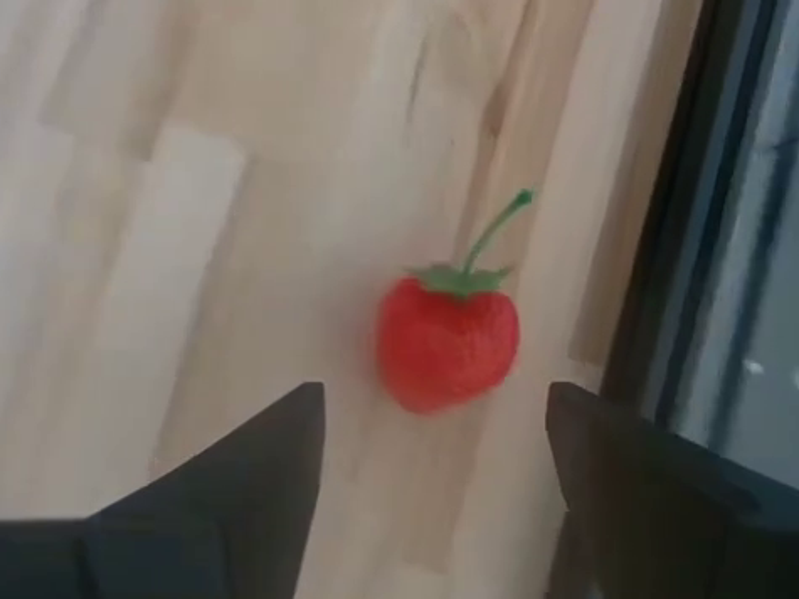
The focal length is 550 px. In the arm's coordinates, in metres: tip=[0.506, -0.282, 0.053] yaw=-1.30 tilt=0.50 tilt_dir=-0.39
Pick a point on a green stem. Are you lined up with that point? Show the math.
Green stem: pixel (473, 254)
Going straight down, the gripper lands at: (384, 378)
Gap right in the image ≈ 0.028 m
Gap up in the image ≈ 0.035 m
Image right, in the arm's axes = (cos(yaw), sin(yaw)) = (cos(-1.30), sin(-1.30)) = (0.267, -0.964)
Image up, in the arm's axes = (-sin(yaw), cos(yaw)) = (0.964, 0.267)
Move = gap right × image right + gap up × image up = 0.028 × (0.267, -0.964) + 0.035 × (0.964, 0.267) = (0.041, -0.018) m
New position = tip + move = (0.506, -0.282) + (0.041, -0.018) = (0.547, -0.300) m
Distance to move = √(0.041² + (-0.018)²) = 0.045 m
Lined up (within 0.02 m)? 0.045 ≥ 0.02, so no
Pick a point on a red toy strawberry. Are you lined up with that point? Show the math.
Red toy strawberry: pixel (448, 317)
Going straight down, the gripper lands at: (384, 378)
Gap right in the image ≈ 0.012 m
Gap up in the image ≈ 0.016 m
Image right, in the arm's axes = (cos(yaw), sin(yaw)) = (cos(-1.30), sin(-1.30)) = (0.267, -0.964)
Image up, in the arm's axes = (-sin(yaw), cos(yaw)) = (0.964, 0.267)
Move = gap right × image right + gap up × image up = 0.012 × (0.267, -0.964) + 0.016 × (0.964, 0.267) = (0.019, -0.007) m
New position = tip + move = (0.506, -0.282) + (0.019, -0.007) = (0.525, -0.289) m
Distance to move = √(0.019² + (-0.007)²) = 0.02025 m
Lined up (within 0.02 m)? 0.02025 ≥ 0.02, so no
